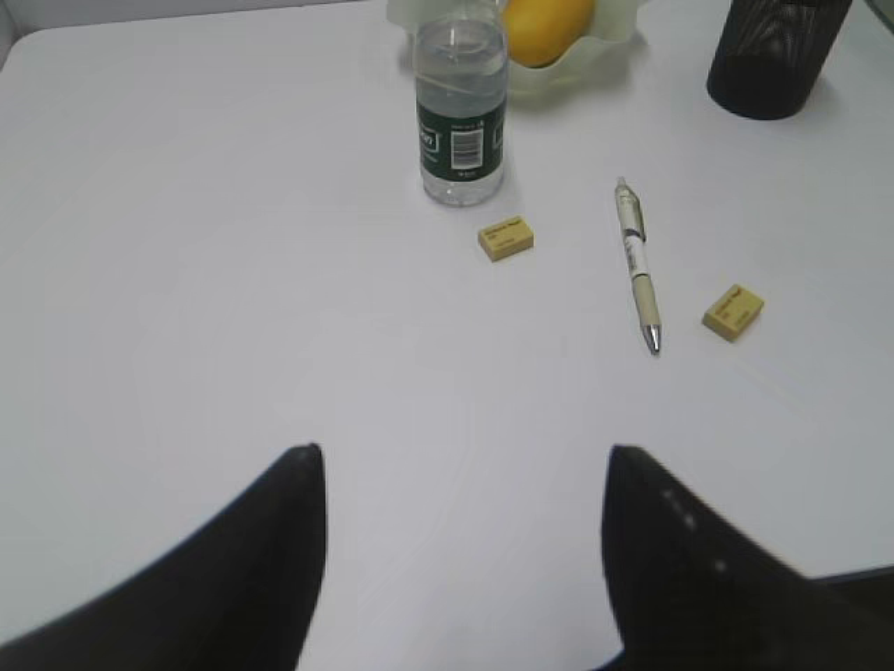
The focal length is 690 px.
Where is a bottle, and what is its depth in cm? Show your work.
Pixel: (461, 55)
Edges: (416, 102), (506, 102)
Apparent size = 506 − 416 = 90 px
True size ≈ 5.6 cm
Distance from the camera = focal length × true size ÷ apparent size = 690 × 5.6 ÷ 90 = 42.9 cm
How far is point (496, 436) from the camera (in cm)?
37.5
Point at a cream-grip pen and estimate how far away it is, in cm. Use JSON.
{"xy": [625, 199], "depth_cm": 47.4}
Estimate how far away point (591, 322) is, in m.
0.421
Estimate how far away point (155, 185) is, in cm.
50.7
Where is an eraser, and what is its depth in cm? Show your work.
Pixel: (731, 315)
Edges: (714, 332), (752, 293)
Apparent size = √((752 − 714)² + (332 − 293)²) = 54 px
True size ≈ 3.5 cm
Distance from the camera = focal length × true size ÷ apparent size = 690 × 3.5 ÷ 54 = 44.7 cm
